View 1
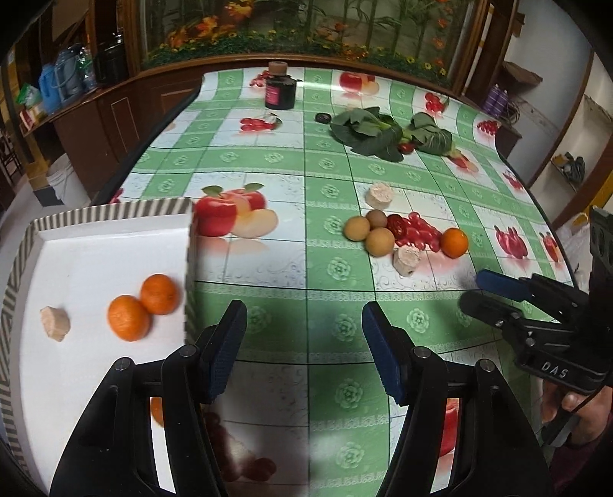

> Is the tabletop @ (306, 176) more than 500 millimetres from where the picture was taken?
no
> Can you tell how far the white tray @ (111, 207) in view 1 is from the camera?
160 millimetres
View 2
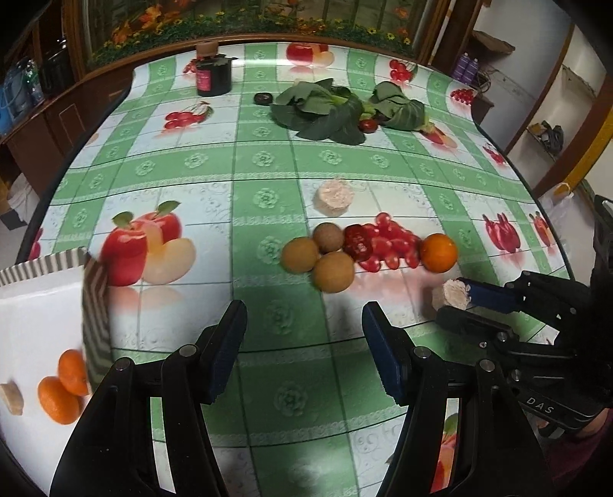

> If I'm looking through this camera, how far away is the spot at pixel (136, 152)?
202 millimetres
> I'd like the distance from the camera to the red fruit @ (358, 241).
161 millimetres
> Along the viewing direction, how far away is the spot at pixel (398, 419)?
115 millimetres
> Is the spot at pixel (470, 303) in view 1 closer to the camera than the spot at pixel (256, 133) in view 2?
yes
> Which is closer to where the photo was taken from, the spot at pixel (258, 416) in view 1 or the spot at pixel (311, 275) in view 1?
the spot at pixel (258, 416) in view 1
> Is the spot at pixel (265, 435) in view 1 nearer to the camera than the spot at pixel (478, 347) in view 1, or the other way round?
the spot at pixel (265, 435) in view 1
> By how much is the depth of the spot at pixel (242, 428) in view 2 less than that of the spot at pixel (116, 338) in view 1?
28 millimetres
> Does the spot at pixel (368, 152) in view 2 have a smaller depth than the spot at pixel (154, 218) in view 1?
no
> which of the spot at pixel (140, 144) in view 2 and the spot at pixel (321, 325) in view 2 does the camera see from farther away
the spot at pixel (140, 144) in view 2
